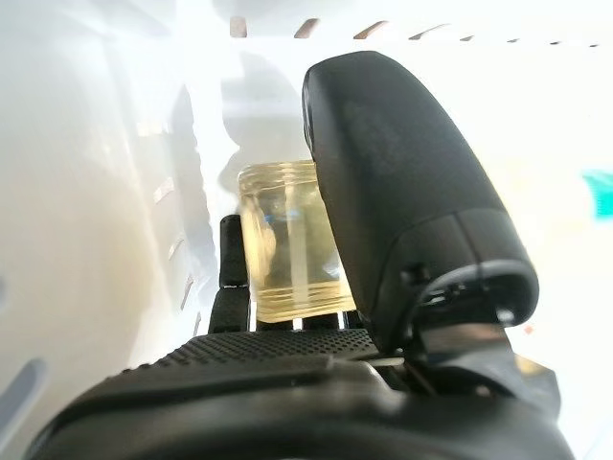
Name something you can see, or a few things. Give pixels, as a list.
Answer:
- bottle [282,239]

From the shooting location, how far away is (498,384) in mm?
45
